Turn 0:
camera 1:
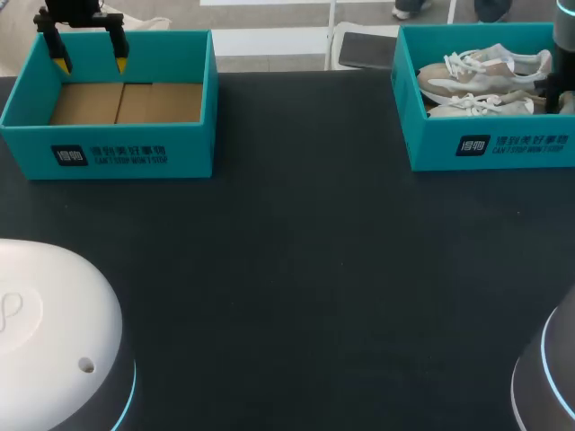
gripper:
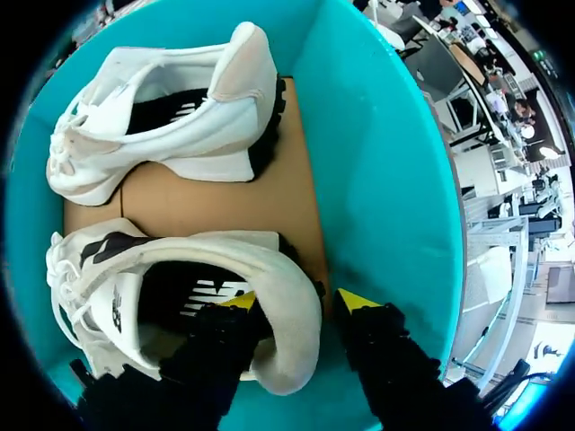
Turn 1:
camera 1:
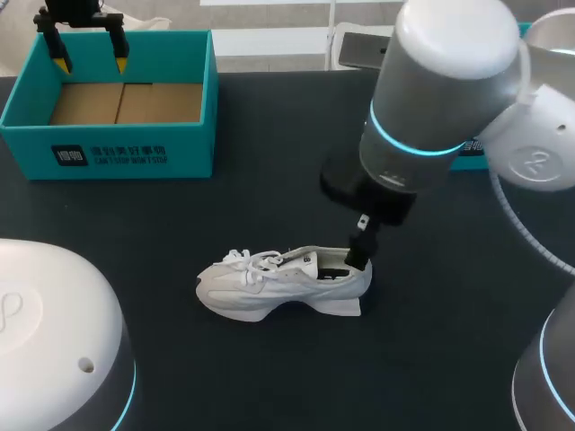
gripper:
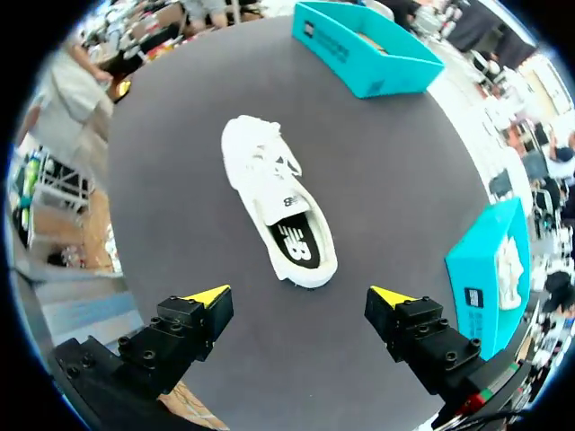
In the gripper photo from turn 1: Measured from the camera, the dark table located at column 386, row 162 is 34 cm away.
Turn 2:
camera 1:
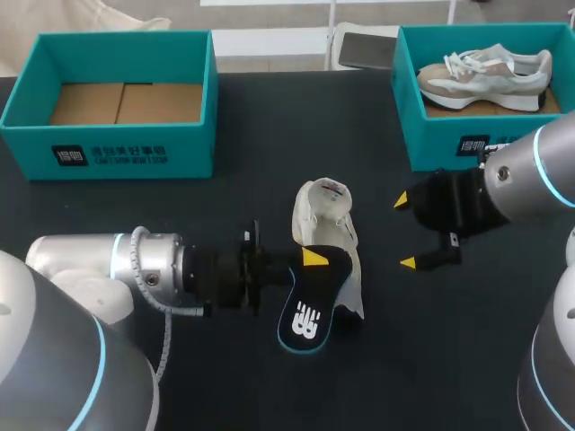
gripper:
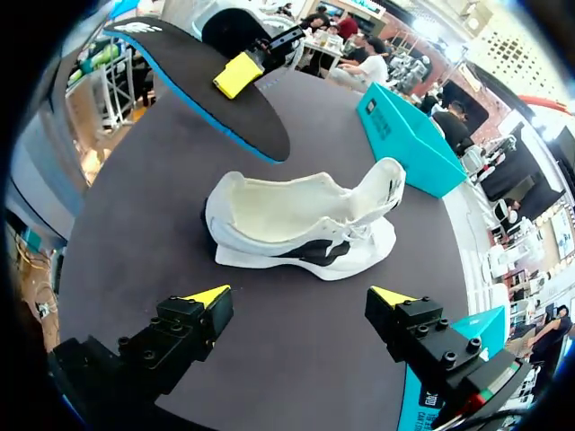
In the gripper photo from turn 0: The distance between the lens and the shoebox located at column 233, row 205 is 16 cm.
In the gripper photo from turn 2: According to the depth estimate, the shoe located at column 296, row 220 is 24 cm from the camera.
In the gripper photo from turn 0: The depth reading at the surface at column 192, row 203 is 15 cm.
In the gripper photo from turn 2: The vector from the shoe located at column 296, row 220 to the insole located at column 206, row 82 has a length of 19 cm.
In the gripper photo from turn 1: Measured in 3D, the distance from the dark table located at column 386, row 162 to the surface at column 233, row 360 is 49 cm.
